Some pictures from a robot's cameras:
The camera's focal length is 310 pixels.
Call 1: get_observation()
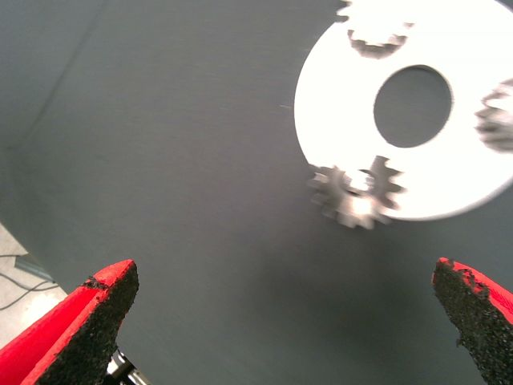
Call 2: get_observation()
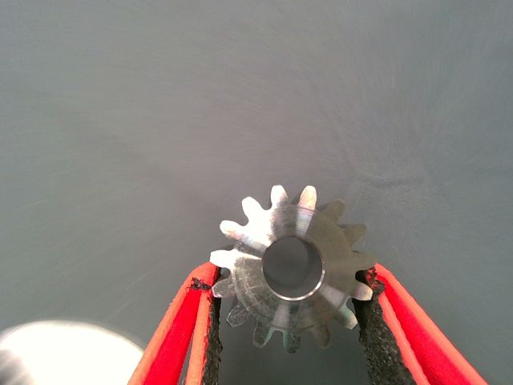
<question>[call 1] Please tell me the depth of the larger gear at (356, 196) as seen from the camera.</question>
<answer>about 0.202 m</answer>
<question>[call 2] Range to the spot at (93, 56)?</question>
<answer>about 0.149 m</answer>
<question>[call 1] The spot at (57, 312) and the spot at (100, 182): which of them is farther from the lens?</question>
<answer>the spot at (100, 182)</answer>
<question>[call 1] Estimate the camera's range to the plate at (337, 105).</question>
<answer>about 0.198 m</answer>
